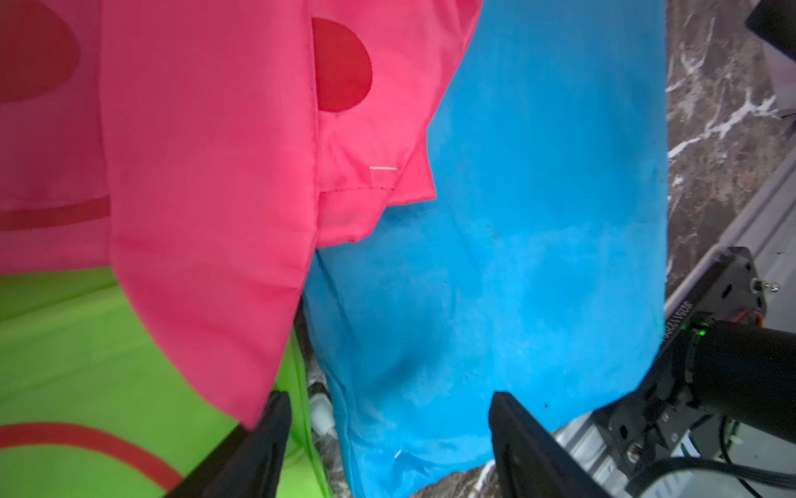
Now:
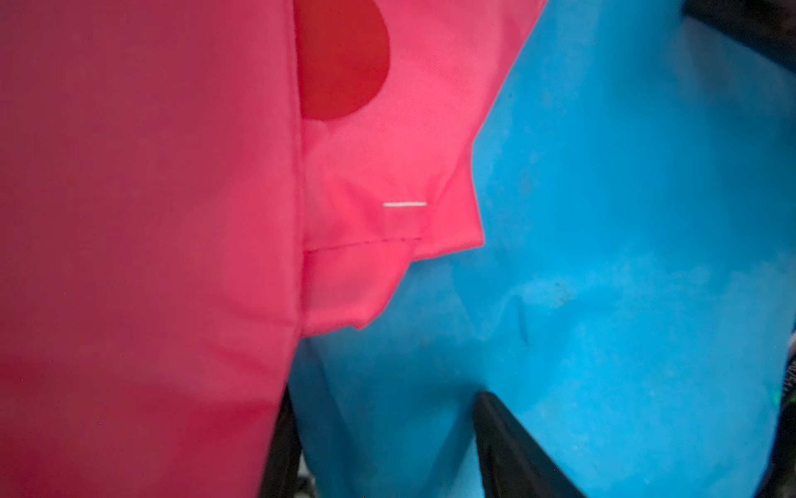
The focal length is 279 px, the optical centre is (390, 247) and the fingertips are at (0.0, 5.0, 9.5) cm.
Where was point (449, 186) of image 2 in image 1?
[411, 158]
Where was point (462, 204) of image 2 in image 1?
[420, 170]
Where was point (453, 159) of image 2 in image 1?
[413, 141]
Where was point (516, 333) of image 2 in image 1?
[461, 258]
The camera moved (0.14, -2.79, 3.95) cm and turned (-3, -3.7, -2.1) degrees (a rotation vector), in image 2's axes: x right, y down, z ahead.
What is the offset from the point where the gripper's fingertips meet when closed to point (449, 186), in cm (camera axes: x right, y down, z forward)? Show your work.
Match in image 1: (411, 158)
Lens distortion: small, but non-square pixels can throw off triangulation
Depth by eye: about 7.6 cm
Right of the camera = (x - centre x) * depth / focal length = (449 - 390) * 7.6 / 279 = 1.6 cm
Down from the camera = (y - centre y) * depth / focal length = (186 - 247) * 7.6 / 279 = -1.7 cm
Offset = (right, down, depth) - fingertips = (1.6, -1.7, 7.6) - (0.0, 5.0, 9.5) = (1.6, -6.7, -1.9) cm
Between the fingers? no
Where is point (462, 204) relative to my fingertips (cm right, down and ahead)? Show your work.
Match in image 1: (420, 170)
Lens distortion: small, but non-square pixels can throw off triangulation
Depth by eye: about 7.7 cm
Right of the camera = (x - centre x) * depth / focal length = (462 - 390) * 7.7 / 279 = 2.0 cm
Down from the camera = (y - centre y) * depth / focal length = (204 - 247) * 7.7 / 279 = -1.2 cm
Offset = (right, down, depth) - fingertips = (2.0, -1.2, 7.7) - (0.0, 5.0, 9.5) = (2.0, -6.2, -1.8) cm
Between the fingers? no
